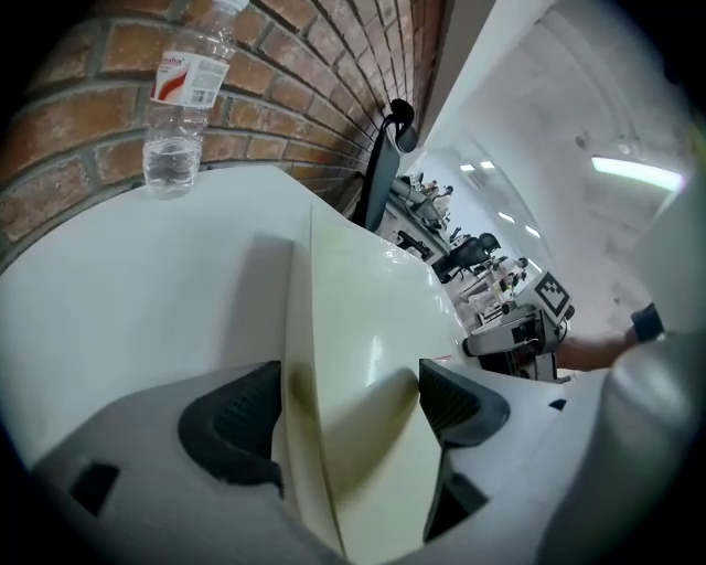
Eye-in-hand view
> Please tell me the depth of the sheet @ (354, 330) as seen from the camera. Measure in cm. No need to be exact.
10
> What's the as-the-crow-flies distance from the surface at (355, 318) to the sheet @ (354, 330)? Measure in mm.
8
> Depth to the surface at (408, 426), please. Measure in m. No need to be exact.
0.08
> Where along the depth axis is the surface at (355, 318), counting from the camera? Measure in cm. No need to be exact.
10
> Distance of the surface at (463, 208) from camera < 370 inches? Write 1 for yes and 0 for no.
1
